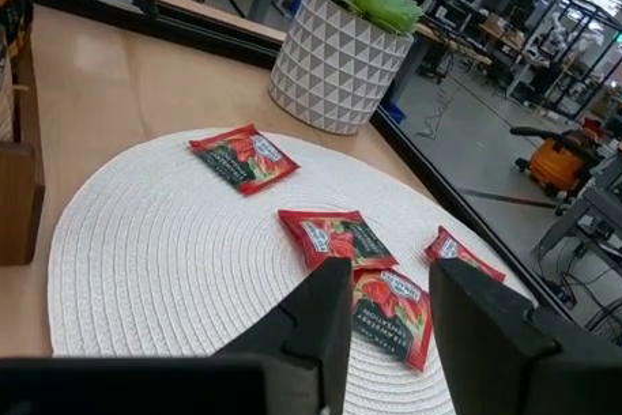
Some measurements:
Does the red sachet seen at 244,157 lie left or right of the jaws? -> left
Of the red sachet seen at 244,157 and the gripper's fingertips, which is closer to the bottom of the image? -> the gripper's fingertips
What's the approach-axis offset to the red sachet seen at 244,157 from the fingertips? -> around 25.0 centimetres
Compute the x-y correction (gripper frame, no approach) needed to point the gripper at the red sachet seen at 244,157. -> left 9.6 centimetres / down 4.4 centimetres
